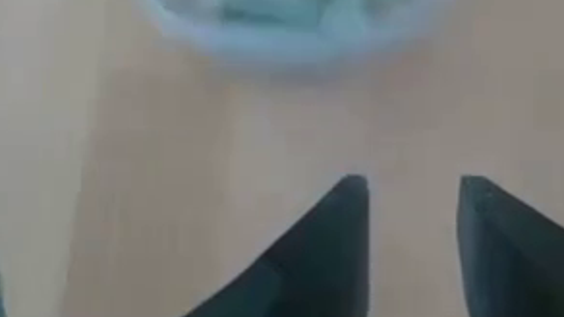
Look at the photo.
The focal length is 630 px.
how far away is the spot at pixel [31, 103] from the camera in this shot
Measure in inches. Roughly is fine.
9
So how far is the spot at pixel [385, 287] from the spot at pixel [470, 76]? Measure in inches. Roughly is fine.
3
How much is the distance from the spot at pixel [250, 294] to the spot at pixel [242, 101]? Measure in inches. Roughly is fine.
6
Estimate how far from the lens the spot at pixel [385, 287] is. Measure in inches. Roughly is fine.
8
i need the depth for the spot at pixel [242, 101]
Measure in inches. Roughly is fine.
8
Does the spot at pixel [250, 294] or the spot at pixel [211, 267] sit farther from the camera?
spot at pixel [211, 267]
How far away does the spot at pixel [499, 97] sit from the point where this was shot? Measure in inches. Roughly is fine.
8
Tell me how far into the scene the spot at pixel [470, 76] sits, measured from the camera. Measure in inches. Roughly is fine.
8
